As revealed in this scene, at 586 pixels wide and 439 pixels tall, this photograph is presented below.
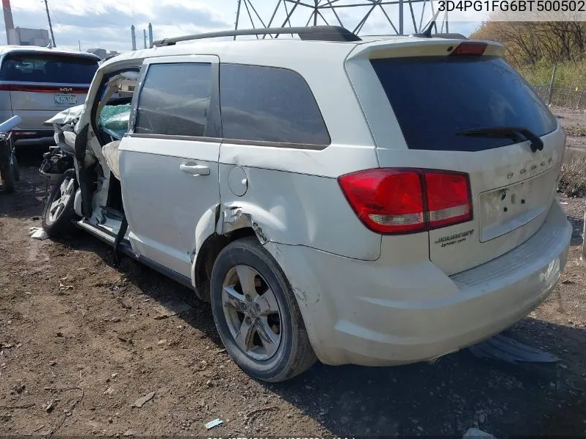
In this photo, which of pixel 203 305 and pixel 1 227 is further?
pixel 1 227

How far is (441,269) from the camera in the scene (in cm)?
226

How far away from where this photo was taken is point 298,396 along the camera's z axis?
2827 millimetres

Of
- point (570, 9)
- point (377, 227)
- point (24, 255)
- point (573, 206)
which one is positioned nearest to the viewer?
point (377, 227)

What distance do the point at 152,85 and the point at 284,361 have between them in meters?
2.17

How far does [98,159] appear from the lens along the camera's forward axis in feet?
16.1

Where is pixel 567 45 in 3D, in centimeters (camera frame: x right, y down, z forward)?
(1623, -1032, 3012)

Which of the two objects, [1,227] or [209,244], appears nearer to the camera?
[209,244]

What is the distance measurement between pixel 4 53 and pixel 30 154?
89.1 inches

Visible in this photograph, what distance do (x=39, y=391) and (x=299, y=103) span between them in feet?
7.20

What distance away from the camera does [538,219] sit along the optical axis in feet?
9.21

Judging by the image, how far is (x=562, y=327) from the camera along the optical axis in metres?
3.49

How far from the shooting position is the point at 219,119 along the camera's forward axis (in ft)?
9.84

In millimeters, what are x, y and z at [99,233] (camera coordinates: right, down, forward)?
(-1723, 127, 4526)

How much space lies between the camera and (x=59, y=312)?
3.86 metres

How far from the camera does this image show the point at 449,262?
7.50ft

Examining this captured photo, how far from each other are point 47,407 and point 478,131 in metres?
2.68

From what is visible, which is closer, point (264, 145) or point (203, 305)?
point (264, 145)

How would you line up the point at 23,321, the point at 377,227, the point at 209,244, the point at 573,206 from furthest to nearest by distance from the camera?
the point at 573,206 → the point at 23,321 → the point at 209,244 → the point at 377,227

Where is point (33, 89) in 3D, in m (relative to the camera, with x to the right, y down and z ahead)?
(-4.31, -2.16, 8.42)

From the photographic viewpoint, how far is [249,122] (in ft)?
9.20

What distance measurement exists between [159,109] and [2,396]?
2.01 meters

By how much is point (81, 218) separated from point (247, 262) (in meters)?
2.93
